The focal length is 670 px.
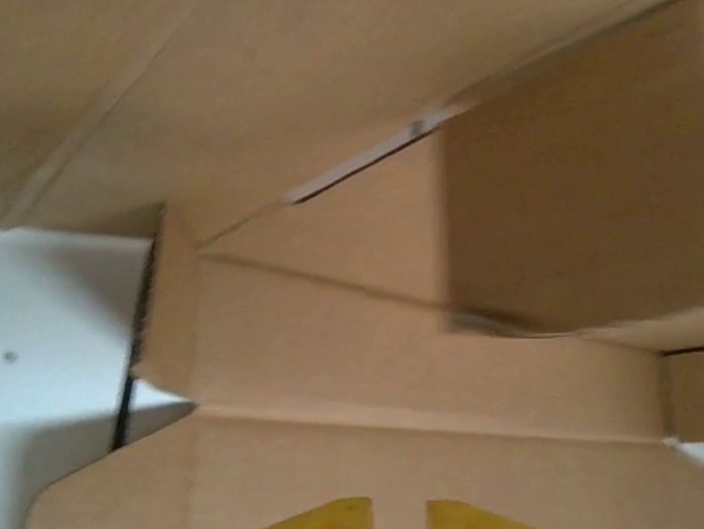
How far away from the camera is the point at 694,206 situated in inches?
3.38

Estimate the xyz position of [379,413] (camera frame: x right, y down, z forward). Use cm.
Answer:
(1.1, 5.5, 24.6)

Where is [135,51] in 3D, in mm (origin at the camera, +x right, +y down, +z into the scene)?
(-35, -34, 110)

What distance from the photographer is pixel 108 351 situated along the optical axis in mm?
196

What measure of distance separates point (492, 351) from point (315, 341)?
9.0cm

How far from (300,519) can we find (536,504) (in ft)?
0.752

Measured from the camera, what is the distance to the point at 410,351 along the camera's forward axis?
260 millimetres

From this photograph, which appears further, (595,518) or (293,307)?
(595,518)

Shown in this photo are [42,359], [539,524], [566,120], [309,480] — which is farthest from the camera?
[539,524]

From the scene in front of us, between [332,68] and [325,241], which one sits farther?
[325,241]

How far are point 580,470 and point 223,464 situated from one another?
0.179 metres

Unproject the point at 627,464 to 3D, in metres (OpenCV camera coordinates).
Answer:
(0.139, 0.101, 0.325)

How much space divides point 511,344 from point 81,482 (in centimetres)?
18.4

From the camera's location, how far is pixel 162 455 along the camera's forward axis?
198mm

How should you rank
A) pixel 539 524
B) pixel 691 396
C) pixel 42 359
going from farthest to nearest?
pixel 691 396 → pixel 539 524 → pixel 42 359

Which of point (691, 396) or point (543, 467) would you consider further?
point (691, 396)

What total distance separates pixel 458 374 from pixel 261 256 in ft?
0.324

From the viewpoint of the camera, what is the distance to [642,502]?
32.5 cm

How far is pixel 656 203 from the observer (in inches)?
3.59

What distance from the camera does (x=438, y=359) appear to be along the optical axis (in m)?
0.268

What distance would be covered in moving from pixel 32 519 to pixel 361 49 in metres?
0.147

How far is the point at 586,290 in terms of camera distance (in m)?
0.098

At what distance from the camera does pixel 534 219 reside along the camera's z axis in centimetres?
11.0
